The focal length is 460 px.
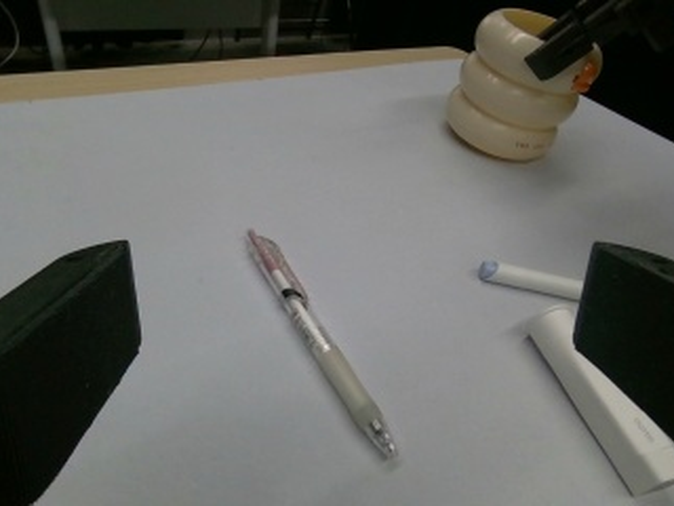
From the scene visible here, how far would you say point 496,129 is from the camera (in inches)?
15.63

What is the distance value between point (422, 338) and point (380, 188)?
0.138 m

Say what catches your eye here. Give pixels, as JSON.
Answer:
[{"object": "clear pen", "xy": [319, 340]}]

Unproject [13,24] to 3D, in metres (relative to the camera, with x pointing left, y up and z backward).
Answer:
(1.071, 0.758, -1.477)

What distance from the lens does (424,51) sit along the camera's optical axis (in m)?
0.669

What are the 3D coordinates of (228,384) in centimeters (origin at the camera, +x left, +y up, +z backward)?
(4.9, -5.9, -20.5)

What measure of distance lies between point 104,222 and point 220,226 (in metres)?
0.067

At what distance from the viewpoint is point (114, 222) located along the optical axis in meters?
0.267

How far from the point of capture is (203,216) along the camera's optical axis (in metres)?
0.287

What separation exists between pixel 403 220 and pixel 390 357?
0.118 metres

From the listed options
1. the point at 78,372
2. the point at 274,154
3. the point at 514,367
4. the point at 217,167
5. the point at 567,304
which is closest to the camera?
the point at 78,372

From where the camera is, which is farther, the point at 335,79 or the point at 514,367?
the point at 335,79

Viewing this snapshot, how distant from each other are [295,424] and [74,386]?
144 mm

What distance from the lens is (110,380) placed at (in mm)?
75

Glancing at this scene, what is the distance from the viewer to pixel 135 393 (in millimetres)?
193

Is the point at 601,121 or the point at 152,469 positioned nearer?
the point at 152,469

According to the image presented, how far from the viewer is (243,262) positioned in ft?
0.864

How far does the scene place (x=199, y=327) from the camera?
0.224 meters
